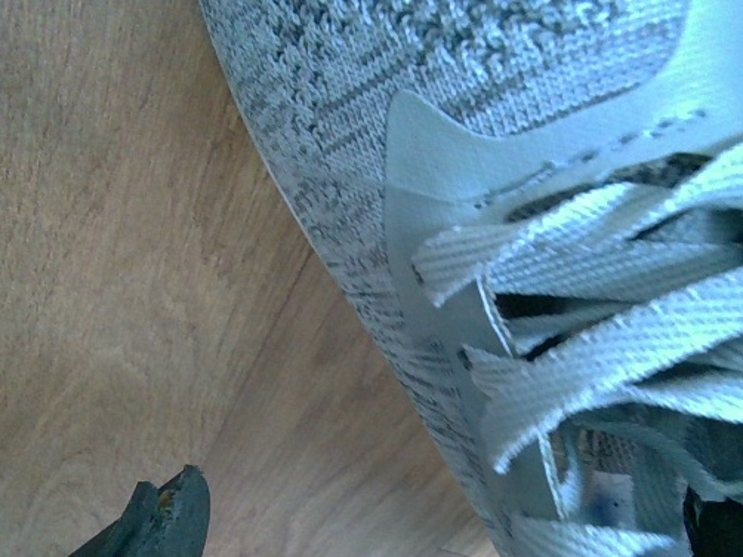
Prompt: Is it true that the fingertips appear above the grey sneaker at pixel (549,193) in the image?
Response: No.

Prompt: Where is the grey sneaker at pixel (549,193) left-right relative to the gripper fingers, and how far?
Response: 0.010 m right or so.

